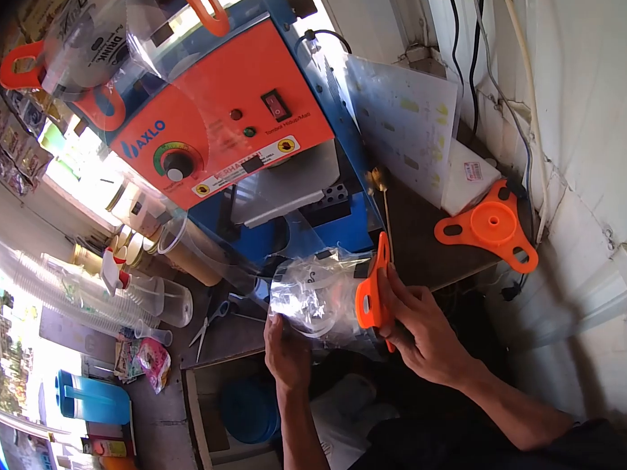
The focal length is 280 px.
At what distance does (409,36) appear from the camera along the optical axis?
0.44 m

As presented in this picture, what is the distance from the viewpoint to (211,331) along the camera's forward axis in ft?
1.62

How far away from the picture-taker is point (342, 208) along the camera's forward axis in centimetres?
47.5

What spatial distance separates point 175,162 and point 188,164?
14mm

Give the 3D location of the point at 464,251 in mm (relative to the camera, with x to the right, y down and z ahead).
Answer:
(214, 23, 353)

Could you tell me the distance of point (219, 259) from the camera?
0.53m

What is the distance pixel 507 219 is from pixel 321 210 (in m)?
0.31

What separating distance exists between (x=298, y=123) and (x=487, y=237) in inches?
11.78

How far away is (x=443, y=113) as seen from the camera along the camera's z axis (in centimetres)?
28.0

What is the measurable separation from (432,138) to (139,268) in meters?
0.66

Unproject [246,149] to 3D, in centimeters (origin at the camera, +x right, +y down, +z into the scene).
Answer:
(-6.6, -8.0, 24.8)

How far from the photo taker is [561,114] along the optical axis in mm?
179

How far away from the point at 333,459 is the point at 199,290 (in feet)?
1.49

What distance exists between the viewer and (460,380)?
0.825 ft

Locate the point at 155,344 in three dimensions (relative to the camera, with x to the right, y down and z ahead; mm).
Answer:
(-389, 244, 540)

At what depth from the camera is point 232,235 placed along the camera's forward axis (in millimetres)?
358

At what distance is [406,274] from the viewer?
1.299ft

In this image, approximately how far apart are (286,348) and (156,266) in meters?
0.46
